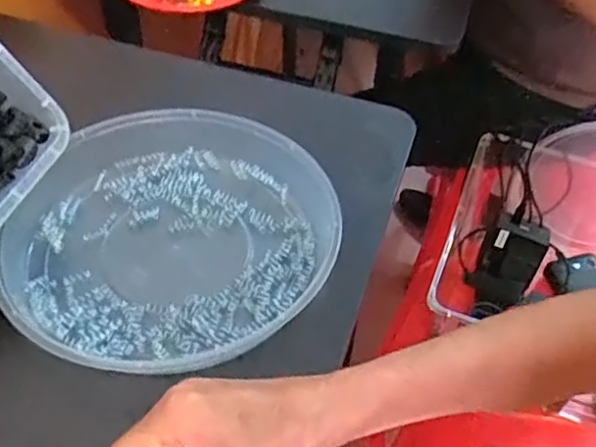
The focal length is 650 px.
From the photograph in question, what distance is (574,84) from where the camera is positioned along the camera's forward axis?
2.940 feet

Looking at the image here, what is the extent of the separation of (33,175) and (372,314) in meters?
1.104

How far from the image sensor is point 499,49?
0.911 meters

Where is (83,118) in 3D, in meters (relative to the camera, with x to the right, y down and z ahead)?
(-0.234, -0.115, 0.723)

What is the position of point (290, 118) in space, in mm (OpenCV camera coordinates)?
(-7, -110, 674)

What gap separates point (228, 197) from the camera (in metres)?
0.519

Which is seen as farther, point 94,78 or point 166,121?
point 94,78

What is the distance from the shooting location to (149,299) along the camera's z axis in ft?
1.489

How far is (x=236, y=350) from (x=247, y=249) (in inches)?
3.74

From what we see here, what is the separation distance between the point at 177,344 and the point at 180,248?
88 mm

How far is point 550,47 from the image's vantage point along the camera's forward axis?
867 mm

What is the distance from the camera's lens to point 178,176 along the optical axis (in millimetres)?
529

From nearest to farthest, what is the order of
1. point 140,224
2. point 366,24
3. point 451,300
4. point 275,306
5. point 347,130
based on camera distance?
1. point 275,306
2. point 140,224
3. point 347,130
4. point 451,300
5. point 366,24

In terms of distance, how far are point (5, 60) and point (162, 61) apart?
0.231 metres

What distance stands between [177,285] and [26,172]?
127 mm

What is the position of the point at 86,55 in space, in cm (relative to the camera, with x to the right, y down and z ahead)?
(-21.8, -17.4, 68.2)

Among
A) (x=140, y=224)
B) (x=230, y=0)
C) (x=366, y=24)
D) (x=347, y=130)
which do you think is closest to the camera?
(x=140, y=224)

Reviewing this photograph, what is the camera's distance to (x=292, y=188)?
1.705 feet

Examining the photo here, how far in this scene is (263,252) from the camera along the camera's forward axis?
0.485 metres

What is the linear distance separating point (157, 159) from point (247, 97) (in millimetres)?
159

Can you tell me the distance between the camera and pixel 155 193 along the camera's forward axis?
0.520 m

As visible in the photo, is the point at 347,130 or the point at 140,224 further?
the point at 347,130

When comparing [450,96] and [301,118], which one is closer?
[301,118]
